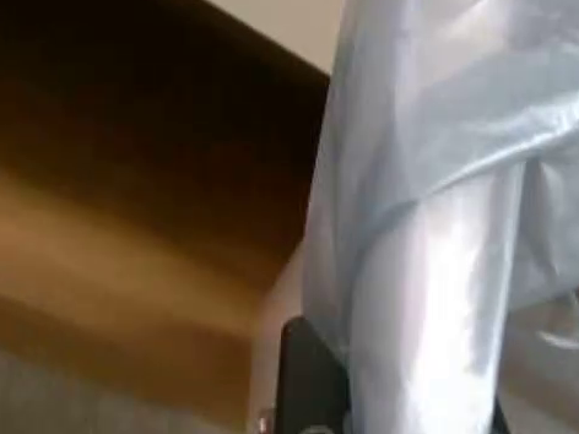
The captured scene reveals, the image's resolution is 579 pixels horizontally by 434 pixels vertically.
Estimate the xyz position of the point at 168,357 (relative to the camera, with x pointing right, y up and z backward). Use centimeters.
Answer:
(-8.1, -7.1, -40.8)

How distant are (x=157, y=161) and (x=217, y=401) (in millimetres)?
155

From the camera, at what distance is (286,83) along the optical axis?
2.069 ft

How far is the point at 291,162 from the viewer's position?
0.576 meters

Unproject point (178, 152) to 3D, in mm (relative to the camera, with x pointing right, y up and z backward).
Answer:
(-91, 39, -509)

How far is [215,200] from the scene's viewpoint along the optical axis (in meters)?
0.502

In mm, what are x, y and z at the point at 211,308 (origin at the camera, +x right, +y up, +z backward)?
(-57, -51, -446)

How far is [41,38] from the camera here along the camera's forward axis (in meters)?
0.496

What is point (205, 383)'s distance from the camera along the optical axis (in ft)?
1.367

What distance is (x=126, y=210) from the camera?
0.453 m

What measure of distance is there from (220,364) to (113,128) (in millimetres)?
170

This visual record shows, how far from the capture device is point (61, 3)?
52.9 cm

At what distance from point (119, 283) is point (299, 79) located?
288mm

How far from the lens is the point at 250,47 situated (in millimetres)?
619

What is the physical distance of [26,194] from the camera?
0.418 m
